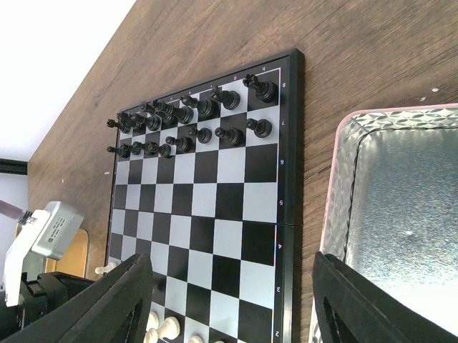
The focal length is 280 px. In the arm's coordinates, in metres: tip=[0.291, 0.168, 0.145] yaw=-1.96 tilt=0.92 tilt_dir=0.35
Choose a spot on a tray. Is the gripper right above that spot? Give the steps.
Tray: at (390, 221)
Going straight down, the gripper lands at: (355, 249)
Offset right in the picture ~ 0.022 m
Offset up in the picture ~ 0.019 m
Picture right, in the arm's axes = (cos(yaw), sin(yaw)) = (cos(-1.96), sin(-1.96)) = (-0.379, -0.925)
Picture up, in the arm's axes = (-sin(yaw), cos(yaw)) = (0.925, -0.379)
Move = offset right * picture right + offset up * picture up = 0.022 * (-0.379, -0.925) + 0.019 * (0.925, -0.379) = (0.009, -0.028) m
Goal = tip + move = (0.291, 0.168) + (0.009, -0.028) = (0.300, 0.140) m
Length of the move = sqrt(0.009**2 + (-0.028)**2) = 0.029 m
Lined up (within 0.02 m)? 0.029 >= 0.02, so no
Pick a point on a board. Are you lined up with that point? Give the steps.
Board: at (213, 210)
Going straight down, the gripper lands at: (355, 249)
Offset right in the picture ~ -0.118 m
Offset up in the picture ~ 0.030 m
Picture right, in the arm's axes = (cos(yaw), sin(yaw)) = (cos(-1.96), sin(-1.96)) = (-0.379, -0.925)
Picture up, in the arm's axes = (-sin(yaw), cos(yaw)) = (0.925, -0.379)
Move = offset right * picture right + offset up * picture up = -0.118 * (-0.379, -0.925) + 0.030 * (0.925, -0.379) = (0.072, 0.098) m
Goal = tip + move = (0.291, 0.168) + (0.072, 0.098) = (0.363, 0.266) m
Length of the move = sqrt(0.072**2 + 0.098**2) = 0.122 m
Lined up (within 0.02 m)? 0.122 >= 0.02, so no
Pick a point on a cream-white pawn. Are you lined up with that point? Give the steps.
Cream-white pawn: at (169, 330)
Going straight down, the gripper lands at: (355, 249)
Offset right in the picture ~ -0.167 m
Offset up in the picture ~ -0.083 m
Picture right, in the arm's axes = (cos(yaw), sin(yaw)) = (cos(-1.96), sin(-1.96)) = (-0.379, -0.925)
Picture up, in the arm's axes = (-sin(yaw), cos(yaw)) = (0.925, -0.379)
Move = offset right * picture right + offset up * picture up = -0.167 * (-0.379, -0.925) + (-0.083) * (0.925, -0.379) = (-0.013, 0.186) m
Goal = tip + move = (0.291, 0.168) + (-0.013, 0.186) = (0.278, 0.354) m
Length of the move = sqrt((-0.013)**2 + 0.186**2) = 0.186 m
Lined up (within 0.02 m)? 0.186 >= 0.02, so no
